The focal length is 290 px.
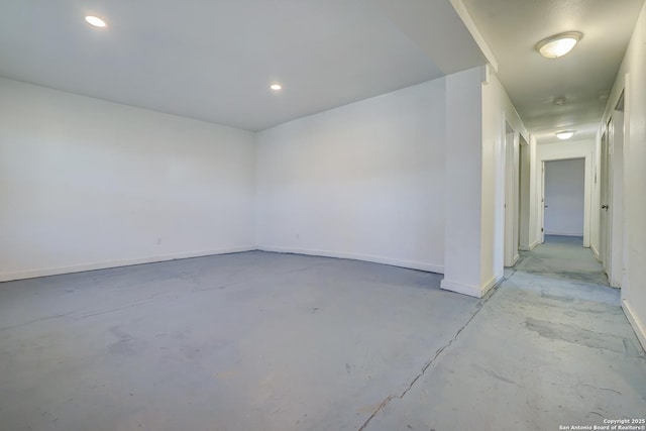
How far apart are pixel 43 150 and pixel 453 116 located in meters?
5.76

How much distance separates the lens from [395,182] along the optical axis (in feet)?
15.1

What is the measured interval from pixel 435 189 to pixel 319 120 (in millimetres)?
2720

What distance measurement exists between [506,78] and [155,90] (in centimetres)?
492

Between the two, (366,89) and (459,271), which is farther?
(366,89)

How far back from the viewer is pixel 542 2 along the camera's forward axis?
7.21 feet

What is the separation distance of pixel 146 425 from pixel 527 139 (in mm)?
7438

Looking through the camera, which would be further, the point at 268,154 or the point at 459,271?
the point at 268,154

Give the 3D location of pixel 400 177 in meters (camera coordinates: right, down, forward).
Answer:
(1.23, -0.61, 4.55)

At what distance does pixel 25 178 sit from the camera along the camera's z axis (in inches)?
163

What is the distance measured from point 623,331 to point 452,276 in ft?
4.47

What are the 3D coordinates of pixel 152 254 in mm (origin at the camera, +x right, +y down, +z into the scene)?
(-3169, 734, 5328)

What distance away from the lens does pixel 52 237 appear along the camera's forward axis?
171 inches

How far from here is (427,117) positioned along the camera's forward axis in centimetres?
420

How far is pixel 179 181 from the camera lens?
224 inches

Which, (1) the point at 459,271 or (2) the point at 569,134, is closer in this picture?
(1) the point at 459,271

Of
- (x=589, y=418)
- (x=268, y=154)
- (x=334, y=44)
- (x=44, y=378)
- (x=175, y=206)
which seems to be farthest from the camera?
(x=268, y=154)

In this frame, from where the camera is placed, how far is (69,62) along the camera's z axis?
11.6ft

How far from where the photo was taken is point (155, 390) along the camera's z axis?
1.57 m

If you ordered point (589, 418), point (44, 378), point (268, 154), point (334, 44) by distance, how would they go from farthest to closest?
point (268, 154)
point (334, 44)
point (44, 378)
point (589, 418)

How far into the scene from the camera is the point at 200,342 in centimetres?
212

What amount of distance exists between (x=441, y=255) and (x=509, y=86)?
246 cm

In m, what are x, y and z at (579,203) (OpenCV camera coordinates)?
(8.03, -0.38, 8.94)
